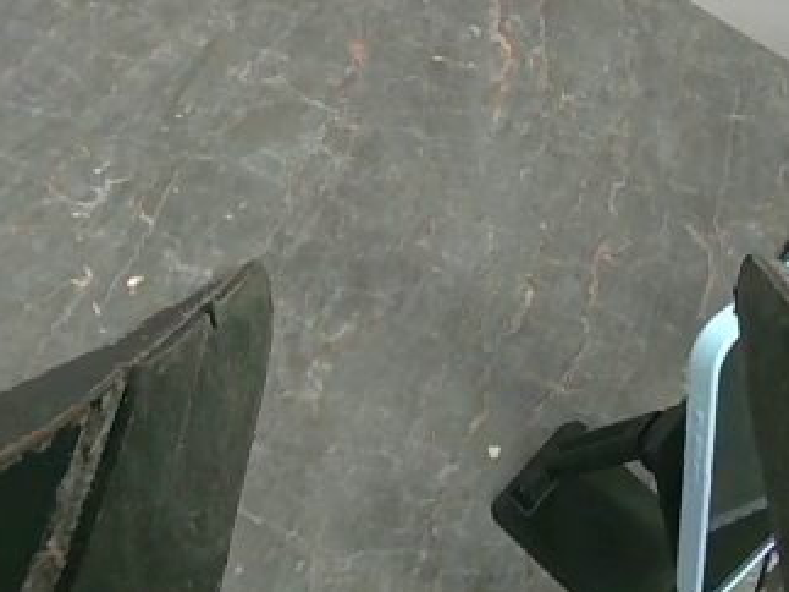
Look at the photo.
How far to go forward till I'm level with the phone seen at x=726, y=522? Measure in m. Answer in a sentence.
Measured along the approach axis, the fingertips are short of the phone seen at x=726, y=522 by 0.047 meters.
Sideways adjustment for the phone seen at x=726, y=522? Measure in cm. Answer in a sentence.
Lining my fingers up with the phone seen at x=726, y=522 takes a sideways move of 8.4 centimeters right.
